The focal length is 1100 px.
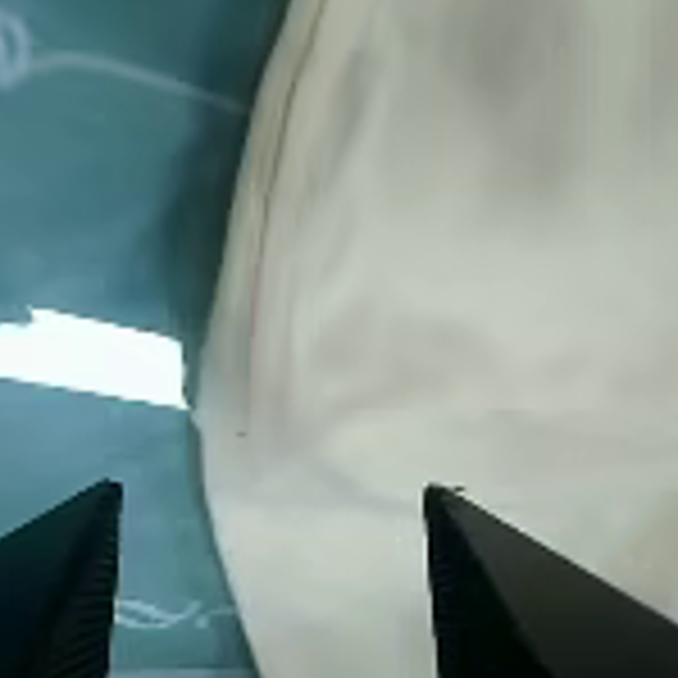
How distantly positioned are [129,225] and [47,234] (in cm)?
1.3

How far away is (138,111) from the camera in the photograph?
6.22 inches

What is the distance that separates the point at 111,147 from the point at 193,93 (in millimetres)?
14

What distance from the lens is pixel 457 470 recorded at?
260 mm

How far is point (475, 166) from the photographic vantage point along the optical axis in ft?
0.657

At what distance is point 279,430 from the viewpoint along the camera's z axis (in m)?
0.219

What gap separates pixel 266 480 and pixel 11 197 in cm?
9.2

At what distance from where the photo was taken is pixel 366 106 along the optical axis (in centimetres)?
17.9

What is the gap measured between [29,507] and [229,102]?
0.085m

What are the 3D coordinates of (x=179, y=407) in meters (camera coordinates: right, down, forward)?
(-0.029, 0.013, 0.201)

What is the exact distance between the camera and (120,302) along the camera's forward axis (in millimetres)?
179

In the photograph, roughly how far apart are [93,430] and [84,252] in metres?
0.039

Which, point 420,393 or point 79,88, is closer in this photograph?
point 79,88

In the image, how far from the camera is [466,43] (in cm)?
18.1

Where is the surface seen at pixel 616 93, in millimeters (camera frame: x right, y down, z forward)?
(52, -46, 208)

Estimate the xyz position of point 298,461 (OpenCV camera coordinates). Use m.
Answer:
(-0.009, 0.026, 0.228)

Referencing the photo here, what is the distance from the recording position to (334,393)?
22.0 cm

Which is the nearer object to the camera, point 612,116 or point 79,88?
point 79,88

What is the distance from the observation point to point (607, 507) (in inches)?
12.15

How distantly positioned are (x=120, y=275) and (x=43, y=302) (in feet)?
0.043
